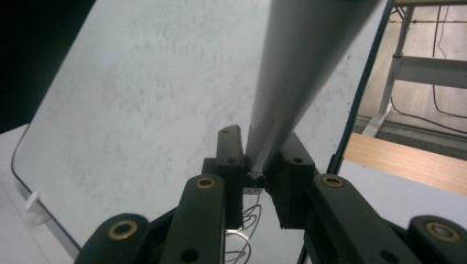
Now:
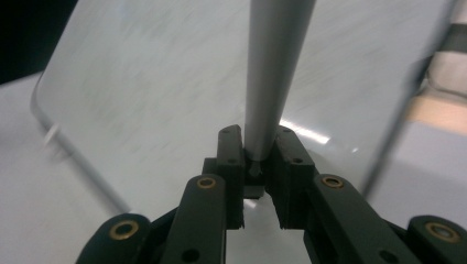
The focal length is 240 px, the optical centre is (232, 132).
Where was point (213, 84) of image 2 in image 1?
[182, 160]
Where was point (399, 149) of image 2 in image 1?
hidden
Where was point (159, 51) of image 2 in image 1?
[136, 125]
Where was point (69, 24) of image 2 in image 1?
[53, 90]
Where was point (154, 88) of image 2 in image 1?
[132, 160]
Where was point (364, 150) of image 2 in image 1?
hidden
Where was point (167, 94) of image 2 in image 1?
[144, 166]
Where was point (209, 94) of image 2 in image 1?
[179, 169]
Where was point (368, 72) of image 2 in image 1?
hidden
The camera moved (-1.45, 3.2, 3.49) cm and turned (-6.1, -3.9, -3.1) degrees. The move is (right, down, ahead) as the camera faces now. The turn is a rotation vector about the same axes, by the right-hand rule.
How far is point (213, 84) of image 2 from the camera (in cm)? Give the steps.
Match in image 1: (182, 160)
Lens distortion: small
Without the rotation = (182, 160) rotated by (6.1, 3.9, 3.1) degrees = (198, 132)
Parallax in y = 132 − 84 = 48 px
Pixels from centre = 132 − 132 = 0 px
Depth = (focal length × move down − pixels from centre × move ahead) / parallax = (240 × 3.2 − 0 × 3.49) / 48 = (768 − 0) / 48 = 768 / 48 = 16.0 cm
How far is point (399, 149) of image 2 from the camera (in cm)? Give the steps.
Match in image 1: hidden, so can't triangulate
Depth by eye ≈ 23.0 cm
